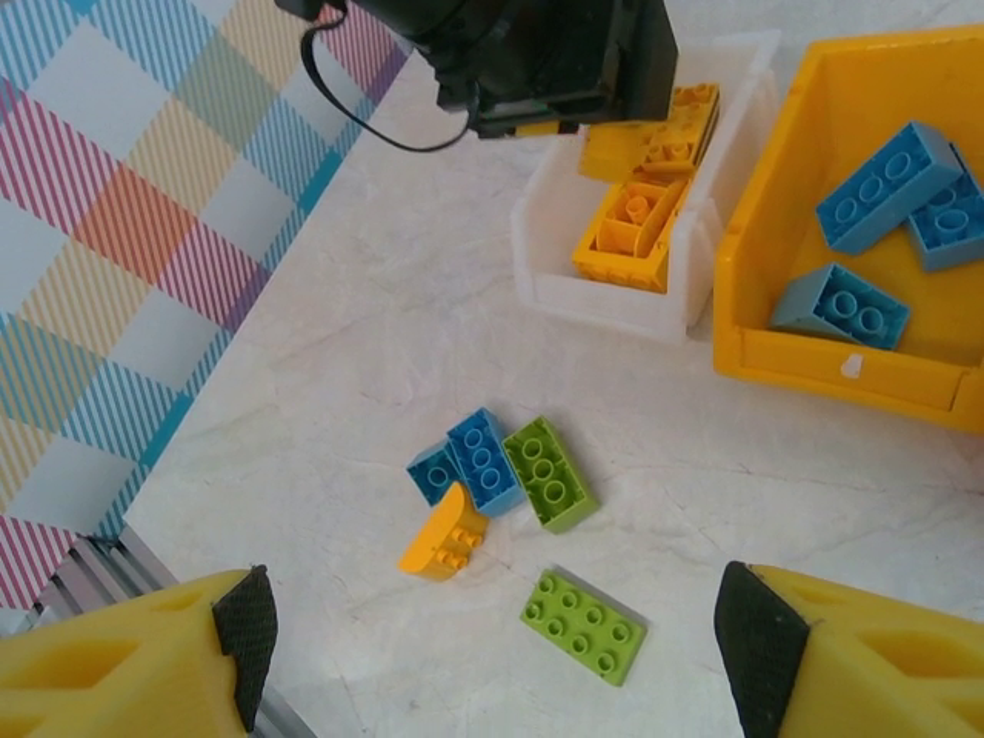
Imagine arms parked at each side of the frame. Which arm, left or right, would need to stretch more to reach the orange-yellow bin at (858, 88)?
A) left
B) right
A) left
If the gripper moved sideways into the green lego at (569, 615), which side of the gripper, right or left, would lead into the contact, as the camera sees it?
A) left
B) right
B) right
